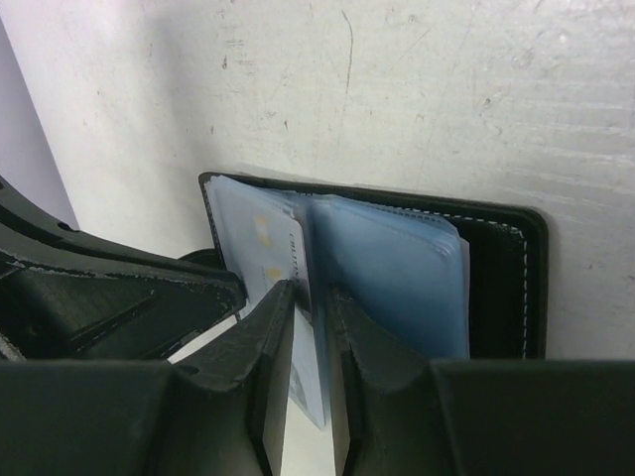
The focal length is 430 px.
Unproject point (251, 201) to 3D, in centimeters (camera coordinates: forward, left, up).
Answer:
(16.0, 2.4, 1.3)

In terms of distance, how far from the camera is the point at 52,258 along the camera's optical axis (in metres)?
0.16

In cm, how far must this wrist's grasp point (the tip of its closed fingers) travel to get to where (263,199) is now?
3.5

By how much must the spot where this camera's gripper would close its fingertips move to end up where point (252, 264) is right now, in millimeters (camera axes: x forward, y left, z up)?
(29, 24, 7)

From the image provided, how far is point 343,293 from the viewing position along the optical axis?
12.7cm

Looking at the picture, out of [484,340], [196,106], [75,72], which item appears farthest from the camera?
[75,72]

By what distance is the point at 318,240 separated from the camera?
5.46 inches

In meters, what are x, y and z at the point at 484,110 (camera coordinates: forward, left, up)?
(0.089, -0.035, 0.026)

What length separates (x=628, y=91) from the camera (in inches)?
2.71

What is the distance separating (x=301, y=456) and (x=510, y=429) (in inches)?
9.56

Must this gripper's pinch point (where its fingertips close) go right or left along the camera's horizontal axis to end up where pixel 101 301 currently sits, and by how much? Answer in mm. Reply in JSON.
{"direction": "left", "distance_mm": 80}

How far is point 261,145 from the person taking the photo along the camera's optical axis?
159 millimetres

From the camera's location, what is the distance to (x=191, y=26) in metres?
0.17

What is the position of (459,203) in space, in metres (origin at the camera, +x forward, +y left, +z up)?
(0.099, -0.033, 0.008)

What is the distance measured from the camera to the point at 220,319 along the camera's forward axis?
18.6 cm

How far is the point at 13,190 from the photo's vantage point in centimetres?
18.2

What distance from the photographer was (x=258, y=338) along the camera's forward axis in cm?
9.2

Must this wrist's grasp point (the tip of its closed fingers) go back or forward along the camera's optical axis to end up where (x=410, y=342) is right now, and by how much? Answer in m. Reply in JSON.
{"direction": "back", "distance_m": 0.034}

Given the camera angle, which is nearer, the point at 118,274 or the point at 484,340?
the point at 484,340

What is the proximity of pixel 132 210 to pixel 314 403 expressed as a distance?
0.23 meters

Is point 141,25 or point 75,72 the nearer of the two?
point 141,25

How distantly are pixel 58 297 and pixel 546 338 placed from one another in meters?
0.16

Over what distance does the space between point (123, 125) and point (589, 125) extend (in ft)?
0.89

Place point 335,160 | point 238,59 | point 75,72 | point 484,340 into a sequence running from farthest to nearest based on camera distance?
point 75,72, point 238,59, point 335,160, point 484,340

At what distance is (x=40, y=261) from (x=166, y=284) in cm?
4.4

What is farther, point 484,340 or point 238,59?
point 238,59

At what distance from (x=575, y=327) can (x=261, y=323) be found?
6.9 cm
